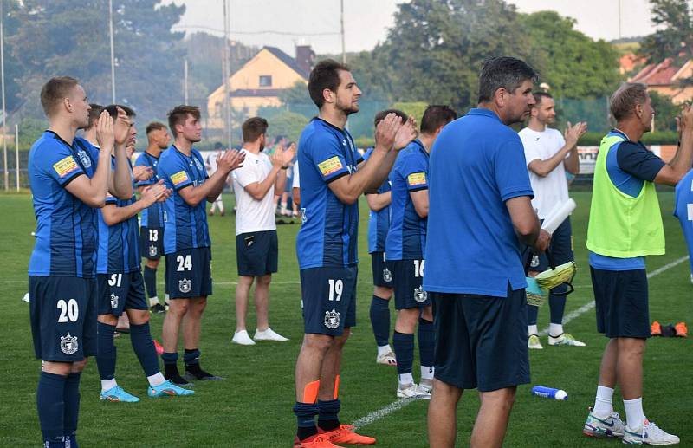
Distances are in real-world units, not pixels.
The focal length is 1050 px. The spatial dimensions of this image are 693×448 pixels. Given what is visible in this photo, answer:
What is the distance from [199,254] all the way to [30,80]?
155 ft

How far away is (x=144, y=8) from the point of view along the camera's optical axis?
55031 mm

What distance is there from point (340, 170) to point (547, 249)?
1.54 meters

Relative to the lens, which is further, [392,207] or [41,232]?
[392,207]

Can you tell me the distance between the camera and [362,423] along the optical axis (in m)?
7.20

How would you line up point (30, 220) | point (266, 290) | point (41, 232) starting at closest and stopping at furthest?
point (41, 232) → point (266, 290) → point (30, 220)

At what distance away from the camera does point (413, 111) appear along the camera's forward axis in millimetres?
52812

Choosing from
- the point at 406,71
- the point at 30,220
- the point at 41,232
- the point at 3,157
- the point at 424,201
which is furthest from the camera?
the point at 406,71

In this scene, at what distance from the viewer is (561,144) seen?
10.1 m

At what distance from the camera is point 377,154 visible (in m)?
6.06

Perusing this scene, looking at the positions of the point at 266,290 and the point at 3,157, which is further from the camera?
the point at 3,157

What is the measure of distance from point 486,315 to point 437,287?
29 cm

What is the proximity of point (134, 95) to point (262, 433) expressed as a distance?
48784 millimetres

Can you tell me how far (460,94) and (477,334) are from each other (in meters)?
53.2

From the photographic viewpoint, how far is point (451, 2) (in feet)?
197

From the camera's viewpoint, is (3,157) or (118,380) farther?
(3,157)

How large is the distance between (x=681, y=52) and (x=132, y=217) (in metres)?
43.6

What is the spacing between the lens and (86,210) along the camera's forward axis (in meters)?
5.90

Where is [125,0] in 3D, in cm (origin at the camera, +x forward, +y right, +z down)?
(5428, -1150, -1161)

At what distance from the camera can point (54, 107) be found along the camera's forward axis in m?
5.88

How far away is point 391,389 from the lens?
8.31m

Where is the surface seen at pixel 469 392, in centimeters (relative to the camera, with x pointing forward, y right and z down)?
(802, 95, 130)

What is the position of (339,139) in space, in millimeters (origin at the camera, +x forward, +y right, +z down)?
(6391, -45, -514)
